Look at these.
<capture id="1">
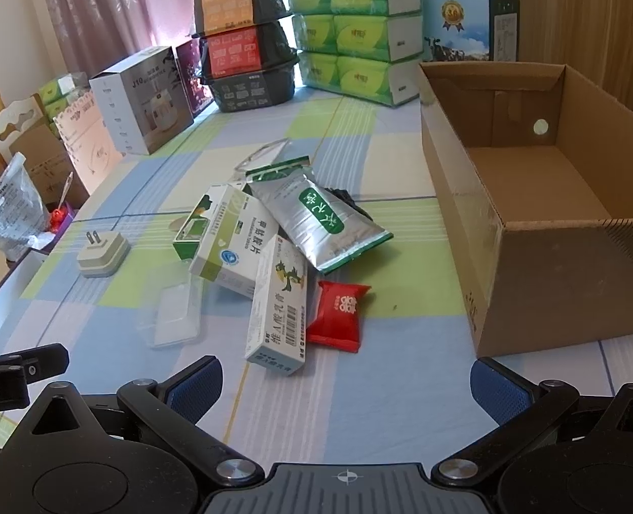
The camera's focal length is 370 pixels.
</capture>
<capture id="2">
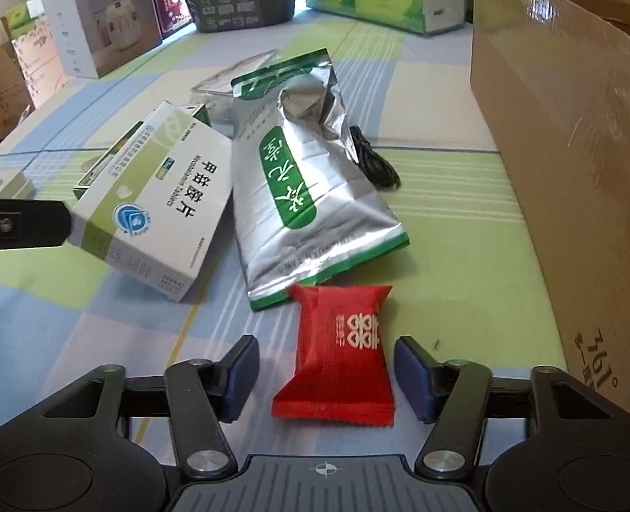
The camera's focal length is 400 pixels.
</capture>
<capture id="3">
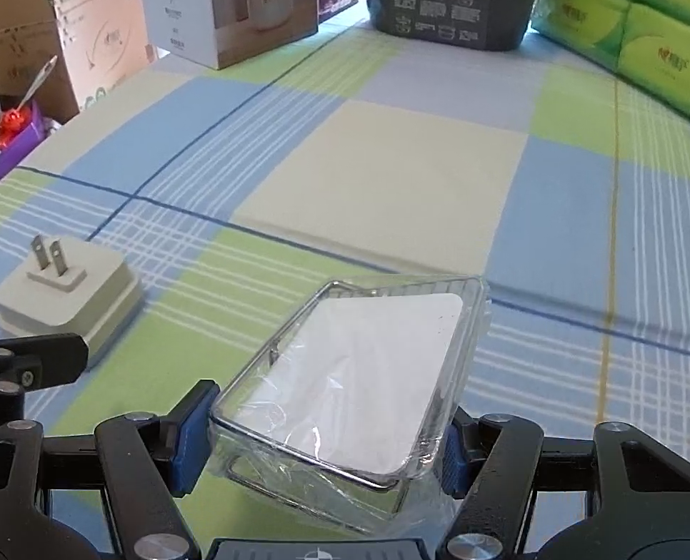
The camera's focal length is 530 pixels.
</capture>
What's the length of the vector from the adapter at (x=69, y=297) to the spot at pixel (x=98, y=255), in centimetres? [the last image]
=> Roughly 2.9 cm.
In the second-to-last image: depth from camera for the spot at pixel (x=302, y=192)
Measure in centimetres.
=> Roughly 20.0 cm.
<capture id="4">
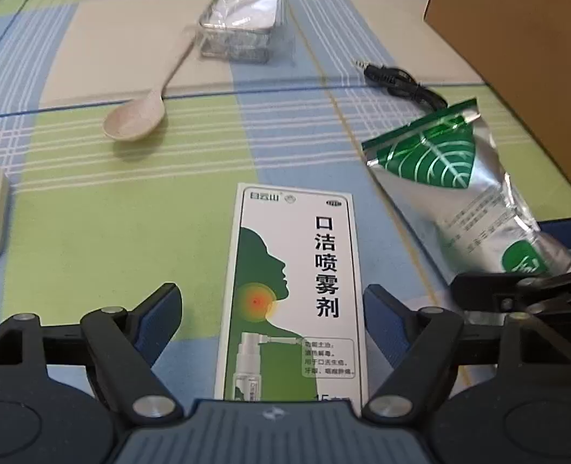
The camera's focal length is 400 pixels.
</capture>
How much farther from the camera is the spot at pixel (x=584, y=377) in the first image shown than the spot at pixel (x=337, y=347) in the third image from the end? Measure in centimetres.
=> 7.8 cm.
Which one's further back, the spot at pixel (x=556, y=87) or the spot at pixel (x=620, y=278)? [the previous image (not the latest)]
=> The spot at pixel (x=556, y=87).
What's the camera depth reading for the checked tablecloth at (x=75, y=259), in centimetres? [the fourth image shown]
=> Roughly 18.4 cm.
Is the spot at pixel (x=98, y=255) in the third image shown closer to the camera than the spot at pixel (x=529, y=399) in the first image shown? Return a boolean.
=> False
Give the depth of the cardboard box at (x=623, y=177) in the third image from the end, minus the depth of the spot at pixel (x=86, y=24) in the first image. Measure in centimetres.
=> -129.5 cm.
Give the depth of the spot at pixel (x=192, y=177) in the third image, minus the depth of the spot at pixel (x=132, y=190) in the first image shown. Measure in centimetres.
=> -25.0 cm.
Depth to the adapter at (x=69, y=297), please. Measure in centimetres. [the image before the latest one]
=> Roughly 21.7 cm.
